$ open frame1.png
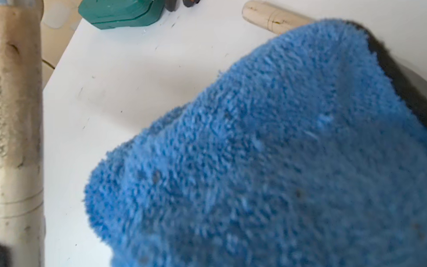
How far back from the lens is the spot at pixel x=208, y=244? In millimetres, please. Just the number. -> 79
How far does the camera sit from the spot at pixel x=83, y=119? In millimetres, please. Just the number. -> 477
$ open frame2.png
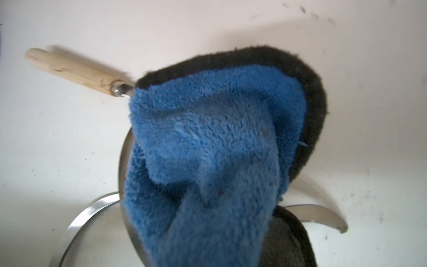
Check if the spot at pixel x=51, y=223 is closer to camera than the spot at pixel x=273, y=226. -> Nope
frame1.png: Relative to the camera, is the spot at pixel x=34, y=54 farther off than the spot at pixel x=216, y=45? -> Nope
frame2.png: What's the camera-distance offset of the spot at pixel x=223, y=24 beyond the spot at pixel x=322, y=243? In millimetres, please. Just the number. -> 33
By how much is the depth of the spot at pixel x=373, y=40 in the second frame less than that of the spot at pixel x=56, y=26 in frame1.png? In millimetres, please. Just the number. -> 494
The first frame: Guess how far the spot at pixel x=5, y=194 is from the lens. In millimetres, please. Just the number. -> 124
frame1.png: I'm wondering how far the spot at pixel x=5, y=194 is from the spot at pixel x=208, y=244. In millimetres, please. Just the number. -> 99
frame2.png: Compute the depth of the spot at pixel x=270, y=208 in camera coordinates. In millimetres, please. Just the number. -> 60
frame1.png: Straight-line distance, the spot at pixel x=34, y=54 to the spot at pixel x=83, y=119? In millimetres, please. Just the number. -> 391
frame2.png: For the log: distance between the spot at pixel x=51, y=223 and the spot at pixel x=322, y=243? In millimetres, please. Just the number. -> 317
